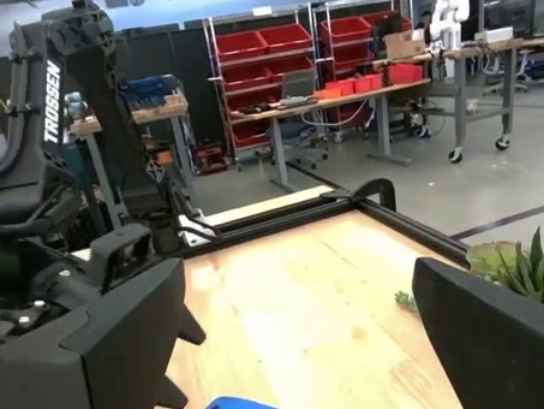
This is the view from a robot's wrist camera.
[INFO] lens-to-spot at <195, 131> distance: 4.15m.
[INFO] lens-to-spot at <478, 306> distance: 0.08m.
[INFO] lens-to-spot at <202, 61> distance: 4.05m.
[INFO] lens-to-spot at <506, 59> distance: 3.24m.
